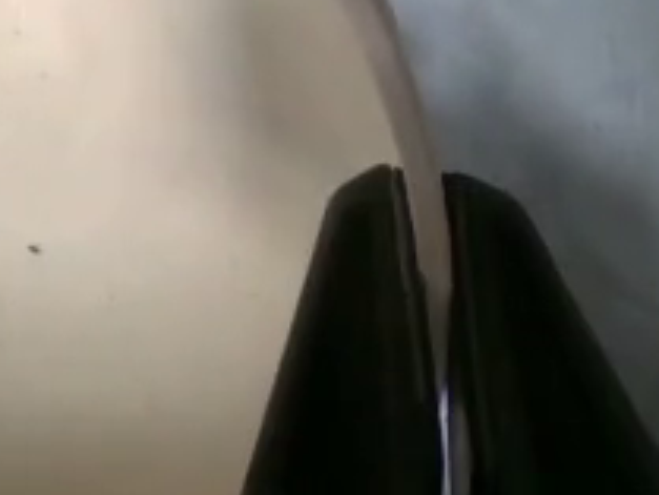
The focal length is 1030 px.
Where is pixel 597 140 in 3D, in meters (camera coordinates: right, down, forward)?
(0.165, -0.066, 0.630)

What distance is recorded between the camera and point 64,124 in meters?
0.17

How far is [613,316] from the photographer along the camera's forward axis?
647 mm

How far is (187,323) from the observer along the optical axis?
17.1cm

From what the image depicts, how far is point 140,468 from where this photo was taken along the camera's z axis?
16.7cm

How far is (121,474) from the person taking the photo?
0.550ft

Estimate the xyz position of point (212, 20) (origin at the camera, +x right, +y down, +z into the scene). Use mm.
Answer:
(-17, -34, 155)

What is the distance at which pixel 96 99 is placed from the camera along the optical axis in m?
0.17

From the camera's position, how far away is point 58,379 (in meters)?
0.18

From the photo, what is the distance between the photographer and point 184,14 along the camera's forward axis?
157mm

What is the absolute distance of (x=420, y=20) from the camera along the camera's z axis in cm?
66.7
